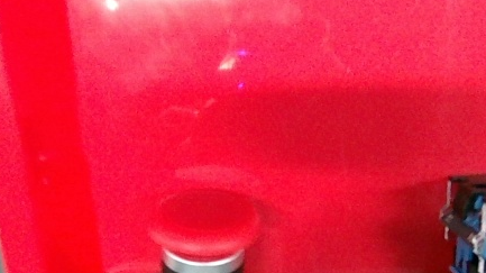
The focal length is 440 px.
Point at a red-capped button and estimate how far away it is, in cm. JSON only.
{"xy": [199, 223], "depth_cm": 14.7}
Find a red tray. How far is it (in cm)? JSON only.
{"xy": [321, 58], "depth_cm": 14.8}
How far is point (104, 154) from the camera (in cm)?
16.5
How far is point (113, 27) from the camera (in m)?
0.149
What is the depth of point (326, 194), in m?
0.163
